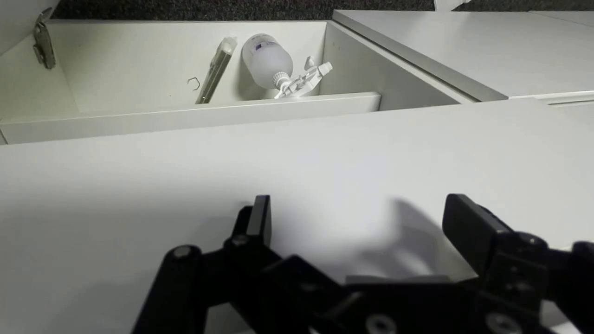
Can you tell if the spot at 338,270 is more than 32 cm away from the camera? Answer yes or no.
no
Guess how far the spot at 487,155 is from the lens. Give it in centimeters. Reply in plain English.
The camera is separated from the spot at 487,155 by 24.4 cm.
Taking depth into account, what's the distance between the spot at 473,79 and the spot at 26,88? Give it in centimeters. Reply in plain English.
The straight-line distance between the spot at 473,79 and the spot at 26,88 is 66.4 cm.
how far away is the spot at 332,76 from the camera in this shot
Give it in centimeters. Reply in plain English.
Seen from the camera, the spot at 332,76 lies at a depth of 73.9 cm.
delta depth the spot at 26,88 vs the spot at 473,79? Give it in centimeters. Reply in plain English.
Taking the spot at 473,79 as the reference, the spot at 26,88 is farther away by 11.2 cm.
Order the spot at 510,82 and the spot at 556,197 by distance to the camera: which is closest? Reply in plain English.
Between the spot at 510,82 and the spot at 556,197, the one closer to the camera is the spot at 556,197.
